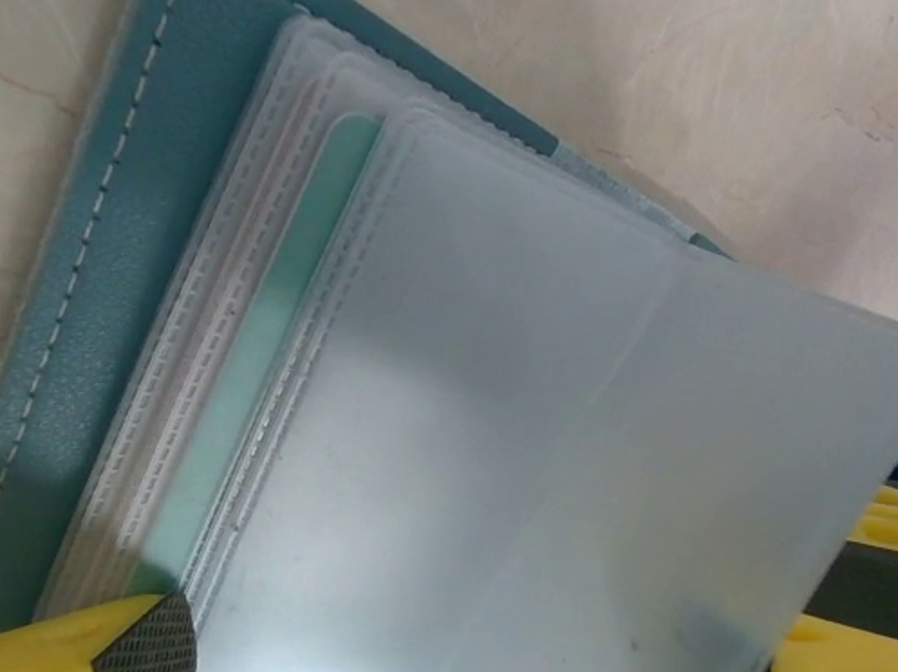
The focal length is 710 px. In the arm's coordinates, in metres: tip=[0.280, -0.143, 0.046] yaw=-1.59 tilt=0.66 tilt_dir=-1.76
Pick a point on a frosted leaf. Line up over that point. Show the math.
Frosted leaf: at (636, 524)
Going straight down, the gripper lands at: (351, 543)
Gap right in the picture ≈ 0.027 m
Gap up in the picture ≈ 0.010 m
Picture right, in the arm's axes = (cos(yaw), sin(yaw)) = (cos(-1.59), sin(-1.59)) = (-0.019, -1.000)
Picture up, in the arm's axes = (-sin(yaw), cos(yaw)) = (1.000, -0.019)
Move = gap right × picture right + gap up × picture up = 0.027 × (-0.019, -1.000) + 0.010 × (1.000, -0.019) = (0.009, -0.027) m
Target = tip + move = (0.280, -0.143) + (0.009, -0.027) = (0.289, -0.170) m
Length of the move = √(0.009² + (-0.027)²) = 0.028 m
Lined up already (within 0.02 m)? 0.028 ≥ 0.02, so no
